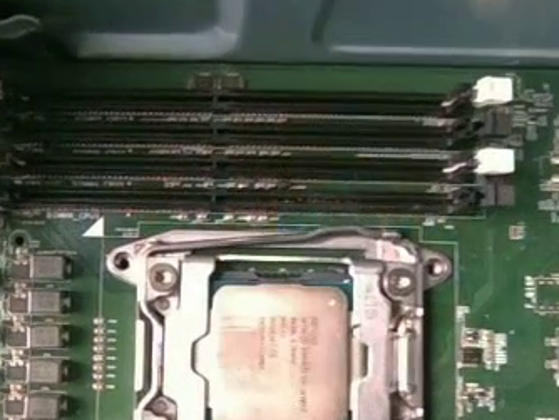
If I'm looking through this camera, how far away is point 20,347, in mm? The range from the camera to point 20,347 is 188 mm.
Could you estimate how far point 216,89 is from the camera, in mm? The camera is separated from point 216,89 by 205 mm.
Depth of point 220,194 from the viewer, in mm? As far as I can tell, point 220,194 is 199 mm from the camera.
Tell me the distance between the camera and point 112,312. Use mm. The range from the camera to point 112,312 is 194 mm.
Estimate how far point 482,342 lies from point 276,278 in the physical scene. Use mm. Point 276,278 and point 482,342 sit about 65 mm from each other.
